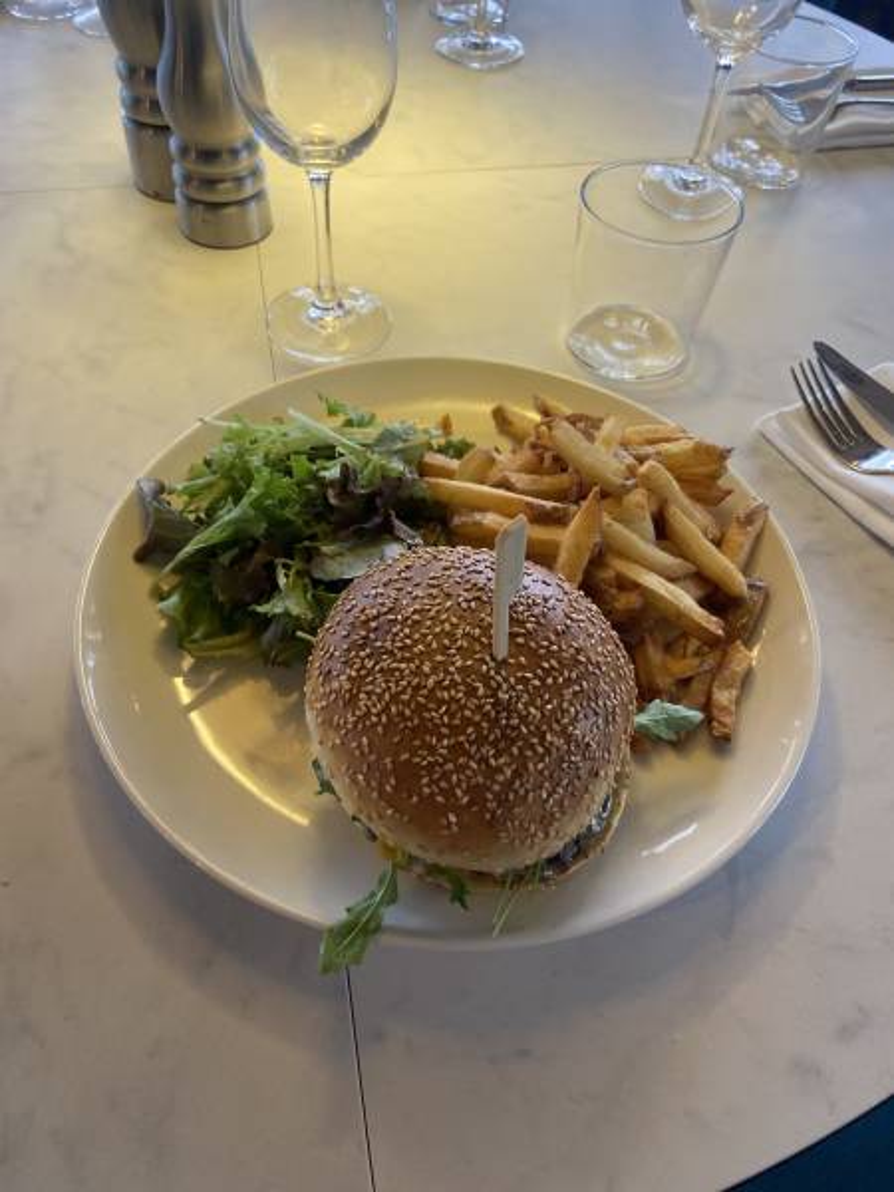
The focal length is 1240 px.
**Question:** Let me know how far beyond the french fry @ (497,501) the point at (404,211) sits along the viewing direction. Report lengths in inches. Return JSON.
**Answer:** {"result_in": 8.8}

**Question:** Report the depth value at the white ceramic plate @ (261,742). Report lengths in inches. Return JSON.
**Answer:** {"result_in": 17.6}

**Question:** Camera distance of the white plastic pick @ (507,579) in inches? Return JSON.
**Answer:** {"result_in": 14.4}

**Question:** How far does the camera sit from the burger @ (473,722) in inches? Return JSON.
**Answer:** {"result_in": 15.2}

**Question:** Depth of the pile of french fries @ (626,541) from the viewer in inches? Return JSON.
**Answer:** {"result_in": 18.7}

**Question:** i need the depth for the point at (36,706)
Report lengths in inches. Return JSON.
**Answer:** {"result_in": 18.2}

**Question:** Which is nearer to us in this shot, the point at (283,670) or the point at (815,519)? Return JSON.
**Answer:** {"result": "point at (283,670)"}

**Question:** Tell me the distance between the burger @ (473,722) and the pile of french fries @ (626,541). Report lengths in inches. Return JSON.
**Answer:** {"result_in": 4.8}

